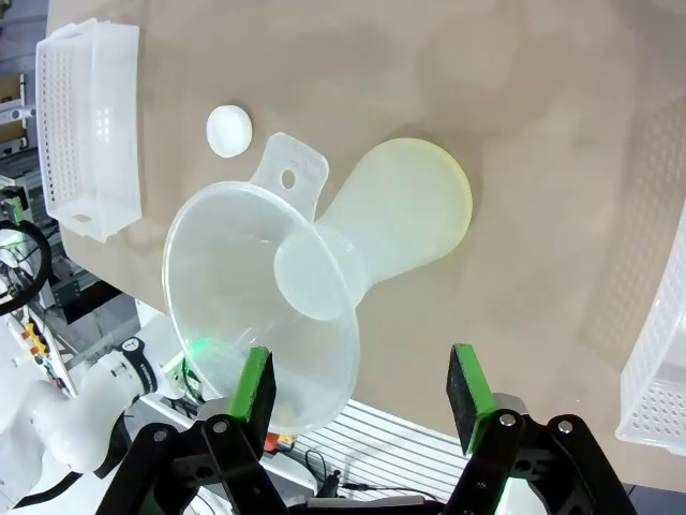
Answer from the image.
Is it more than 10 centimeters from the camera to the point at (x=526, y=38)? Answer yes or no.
Yes
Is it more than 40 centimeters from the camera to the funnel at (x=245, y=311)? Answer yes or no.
No
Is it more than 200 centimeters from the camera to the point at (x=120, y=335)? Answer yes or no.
Yes
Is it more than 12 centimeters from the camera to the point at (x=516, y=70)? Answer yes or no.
Yes
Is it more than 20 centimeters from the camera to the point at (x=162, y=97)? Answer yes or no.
Yes
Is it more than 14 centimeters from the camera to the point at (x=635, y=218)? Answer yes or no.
Yes
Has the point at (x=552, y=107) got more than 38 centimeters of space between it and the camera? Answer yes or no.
No
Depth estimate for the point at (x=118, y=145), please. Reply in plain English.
42.0 centimeters or so.
